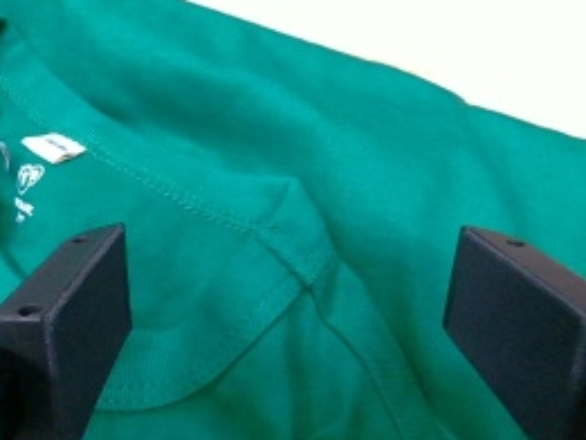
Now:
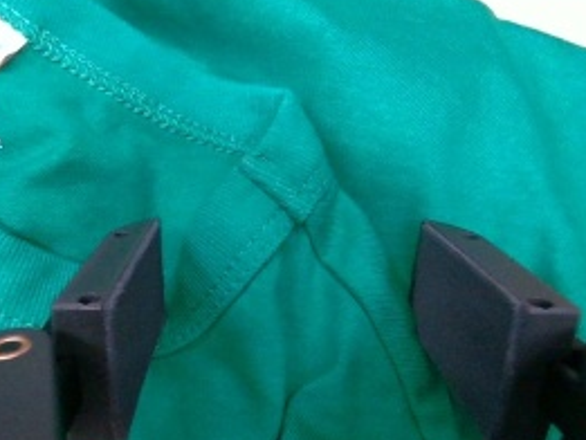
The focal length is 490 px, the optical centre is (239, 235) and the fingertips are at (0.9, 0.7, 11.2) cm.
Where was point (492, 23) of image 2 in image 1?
[463, 110]
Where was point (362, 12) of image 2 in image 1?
[348, 108]
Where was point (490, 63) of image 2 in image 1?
[461, 146]
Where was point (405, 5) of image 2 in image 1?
[385, 98]
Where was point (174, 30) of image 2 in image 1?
[192, 129]
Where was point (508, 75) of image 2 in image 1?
[477, 155]
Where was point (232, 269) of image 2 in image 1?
[246, 323]
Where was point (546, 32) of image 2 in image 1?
[510, 115]
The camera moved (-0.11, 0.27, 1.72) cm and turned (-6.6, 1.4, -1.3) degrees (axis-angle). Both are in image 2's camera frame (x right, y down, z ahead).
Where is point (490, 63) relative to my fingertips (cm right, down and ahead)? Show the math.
Same point in image 1: (461, 146)
Lens distortion: small
With the camera's turn undone = (461, 146) rotated by (6.6, -1.4, 1.3) degrees = (455, 93)
Shift in x = 455 - 490 = -35 px
Pixels from centre = 455 - 239 = 216 px
Depth = (focal length · move right - pixels from centre · move ahead) / shift = (490 · (-0.11) - 216 · 1.72) / (-35) = (-53.9 - 371.52) / (-35) = -425.42 / (-35) = 12.2 cm
Right of the camera = (x - centre x) · depth / focal length = (490 - 239) · 12.2 / 490 = 6.2 cm
Down from the camera = (y - centre y) · depth / focal length = (63 - 235) · 12.2 / 490 = -4.3 cm
From the fingertips = (right, down, depth) - fingertips = (6.2, -4.3, 12.2) - (0.9, 0.7, 11.2) = (5.3, -5.0, 1.0) cm
If I closed now, would that point be between the fingertips? no
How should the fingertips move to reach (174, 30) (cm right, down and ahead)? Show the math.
Same point in image 1: (192, 129)
Lens distortion: small
With the camera's turn undone = (192, 129) rotated by (6.6, -1.4, 1.3) degrees = (181, 67)
Shift in y = 67 - 30 = 37 px
Pixels from centre = 67 - 235 = -168 px
Depth = (focal length · move down - pixels from centre · move ahead) / shift = (490 · 0.27 - (-168) · 1.72) / 37 = (132.3 - (-288.96)) / 37 = 421.26 / 37 = 11.4 cm
Right of the camera = (x - centre x) · depth / focal length = (174 - 239) · 11.4 / 490 = -1.5 cm
Down from the camera = (y - centre y) · depth / focal length = (30 - 235) · 11.4 / 490 = -4.8 cm
From the fingertips = (right, down, depth) - fingertips = (-1.5, -4.8, 11.4) - (0.9, 0.7, 11.2) = (-2.4, -5.5, 0.2) cm
If I closed now, would that point be between the fingertips? no
